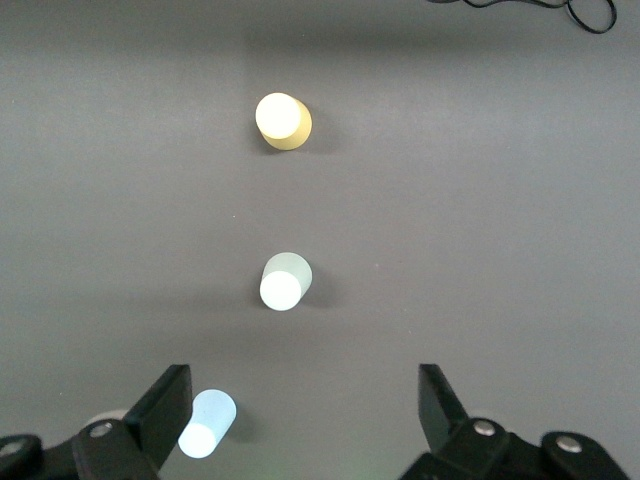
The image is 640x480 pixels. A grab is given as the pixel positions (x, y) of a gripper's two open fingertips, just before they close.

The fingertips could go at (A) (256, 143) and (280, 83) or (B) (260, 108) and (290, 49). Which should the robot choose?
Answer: A

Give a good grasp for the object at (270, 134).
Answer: [[263, 144], [305, 100]]

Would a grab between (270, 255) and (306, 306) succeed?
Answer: Yes

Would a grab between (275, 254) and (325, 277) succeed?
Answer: No

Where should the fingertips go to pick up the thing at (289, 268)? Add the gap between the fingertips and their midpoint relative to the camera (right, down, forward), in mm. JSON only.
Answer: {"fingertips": [[259, 271], [309, 294]], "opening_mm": 75, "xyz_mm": [-52, 56, 526]}

